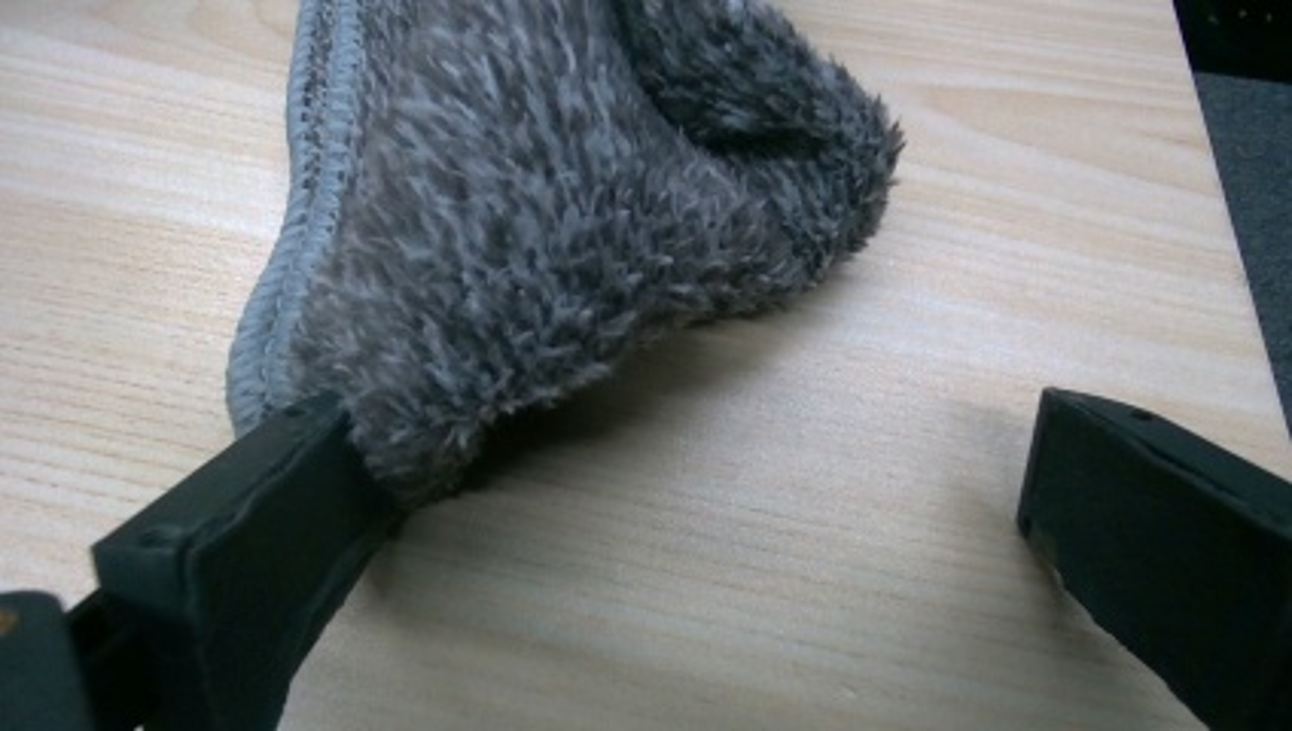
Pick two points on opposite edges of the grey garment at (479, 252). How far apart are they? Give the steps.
Real span ≈ 8.6 cm
Opposite edges: (275, 252), (854, 252)
Apparent span = 854 - 275 = 579 px
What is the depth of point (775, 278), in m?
0.09
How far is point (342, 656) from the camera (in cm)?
9.0
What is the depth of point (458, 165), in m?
0.07
